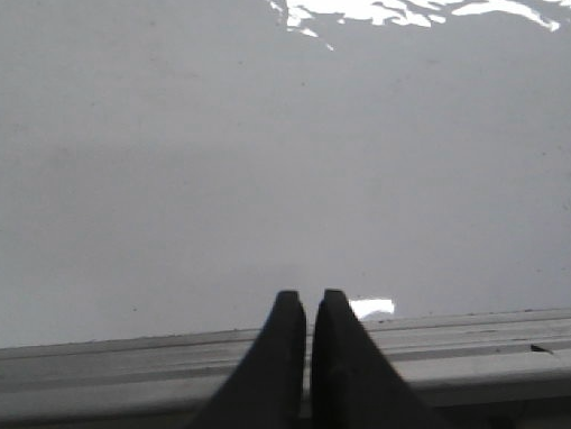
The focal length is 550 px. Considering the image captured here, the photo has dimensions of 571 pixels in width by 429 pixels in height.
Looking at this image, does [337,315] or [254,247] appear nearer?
[337,315]

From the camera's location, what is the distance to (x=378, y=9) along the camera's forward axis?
0.17 m

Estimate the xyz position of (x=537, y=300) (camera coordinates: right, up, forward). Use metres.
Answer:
(0.076, -0.026, 0.167)

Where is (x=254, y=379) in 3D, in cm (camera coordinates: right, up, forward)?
(-0.4, -2.3, 8.1)

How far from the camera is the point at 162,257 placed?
16.7cm

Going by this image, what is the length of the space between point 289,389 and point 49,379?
0.10m

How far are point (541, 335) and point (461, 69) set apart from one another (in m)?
0.08

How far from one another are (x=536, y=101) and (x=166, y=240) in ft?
0.40

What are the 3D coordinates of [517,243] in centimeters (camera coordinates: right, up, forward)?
(7.1, -0.9, 16.8)

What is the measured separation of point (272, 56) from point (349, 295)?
7.7cm

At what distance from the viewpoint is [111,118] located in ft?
0.56

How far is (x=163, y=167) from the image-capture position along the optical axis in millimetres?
169

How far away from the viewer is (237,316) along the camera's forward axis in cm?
16.5

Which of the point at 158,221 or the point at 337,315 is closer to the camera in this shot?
the point at 337,315

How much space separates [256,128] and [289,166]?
1.6 centimetres

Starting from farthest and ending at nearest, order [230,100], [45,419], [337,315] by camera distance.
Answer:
1. [230,100]
2. [45,419]
3. [337,315]

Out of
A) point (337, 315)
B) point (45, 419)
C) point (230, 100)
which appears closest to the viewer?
point (337, 315)

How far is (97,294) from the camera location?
0.17 meters

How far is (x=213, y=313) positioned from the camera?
0.541 ft

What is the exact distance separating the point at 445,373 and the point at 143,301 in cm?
8.8

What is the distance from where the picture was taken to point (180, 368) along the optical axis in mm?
156

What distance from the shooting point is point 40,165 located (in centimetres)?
16.8

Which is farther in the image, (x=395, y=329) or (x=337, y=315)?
(x=395, y=329)
